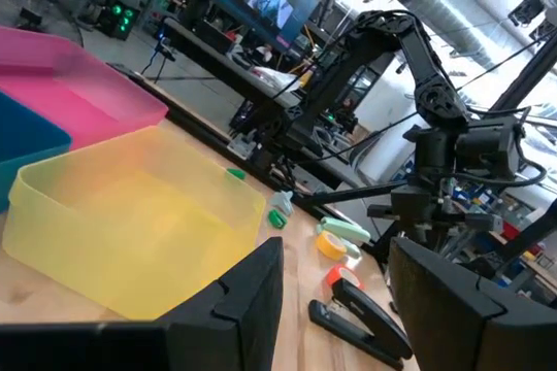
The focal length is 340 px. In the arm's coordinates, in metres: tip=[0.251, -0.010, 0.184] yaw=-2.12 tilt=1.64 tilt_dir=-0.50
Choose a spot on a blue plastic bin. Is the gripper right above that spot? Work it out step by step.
Blue plastic bin: pixel (17, 138)
Going straight down, the gripper lands: below the image
Gap right in the image ≈ -0.232 m
Gap up in the image ≈ 0.209 m
Image right, in the arm's axes = (cos(yaw), sin(yaw)) = (cos(-2.12), sin(-2.12)) = (-0.522, -0.853)
Image up, in the arm's axes = (-sin(yaw), cos(yaw)) = (0.853, -0.522)
Move = gap right * image right + gap up * image up = -0.232 * (-0.522, -0.853) + 0.209 * (0.853, -0.522) = (0.299, 0.089) m
Target = tip + move = (0.251, -0.010) + (0.299, 0.089) = (0.550, 0.079) m
Length of the move = sqrt(0.299^2 + 0.089^2) = 0.312 m
Lined up (within 0.02 m)? 0.312 >= 0.02, so no
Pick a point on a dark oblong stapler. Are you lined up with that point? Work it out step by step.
Dark oblong stapler: pixel (384, 343)
Going straight down, the gripper lands: below the image
Gap right in the image ≈ 0.239 m
Gap up in the image ≈ 0.275 m
Image right, in the arm's axes = (cos(yaw), sin(yaw)) = (cos(-2.12), sin(-2.12)) = (-0.522, -0.853)
Image up, in the arm's axes = (-sin(yaw), cos(yaw)) = (0.853, -0.522)
Move = gap right * image right + gap up * image up = 0.239 * (-0.522, -0.853) + 0.275 * (0.853, -0.522) = (0.110, -0.347) m
Target = tip + move = (0.251, -0.010) + (0.110, -0.347) = (0.361, -0.357) m
Length of the move = sqrt(0.110^2 + (-0.347)^2) = 0.364 m
Lined up (within 0.02 m)? 0.364 >= 0.02, so no
